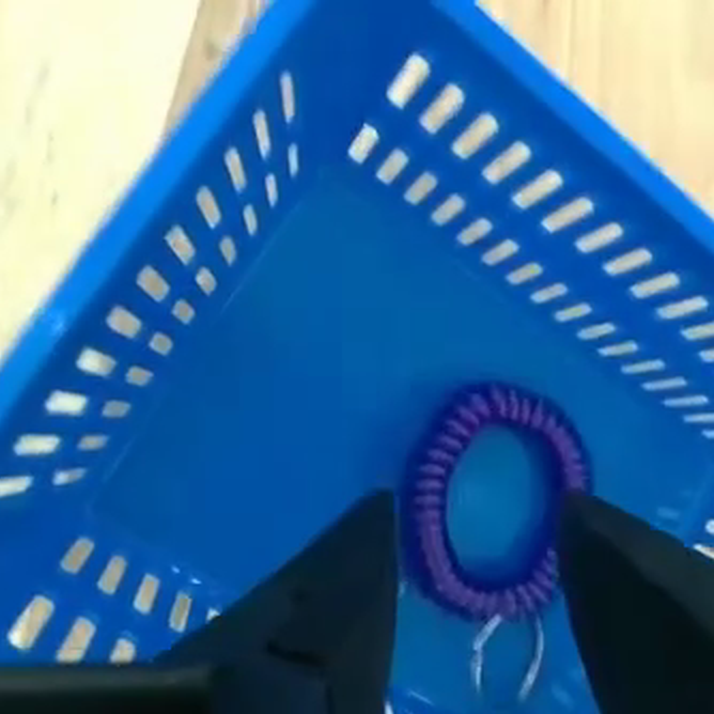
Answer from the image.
To line the gripper up with the blue basket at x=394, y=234, it should move 0.6 inches left and 1.4 inches up.
The blue basket lies ahead of the gripper tips, along the gripper axis, by 2.1 inches.
